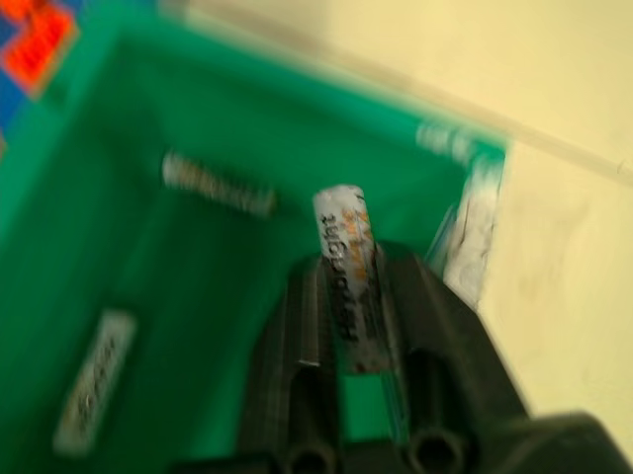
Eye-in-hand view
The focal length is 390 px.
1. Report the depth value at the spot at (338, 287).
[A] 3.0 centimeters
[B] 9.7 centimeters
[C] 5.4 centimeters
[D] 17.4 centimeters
B
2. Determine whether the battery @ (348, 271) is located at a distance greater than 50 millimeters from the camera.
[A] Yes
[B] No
A
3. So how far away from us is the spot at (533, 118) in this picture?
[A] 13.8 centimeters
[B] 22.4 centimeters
B
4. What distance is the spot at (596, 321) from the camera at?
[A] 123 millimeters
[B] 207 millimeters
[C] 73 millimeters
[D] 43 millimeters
B
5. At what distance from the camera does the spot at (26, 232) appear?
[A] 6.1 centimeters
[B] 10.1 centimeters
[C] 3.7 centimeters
B
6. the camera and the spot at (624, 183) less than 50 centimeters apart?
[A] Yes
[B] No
A
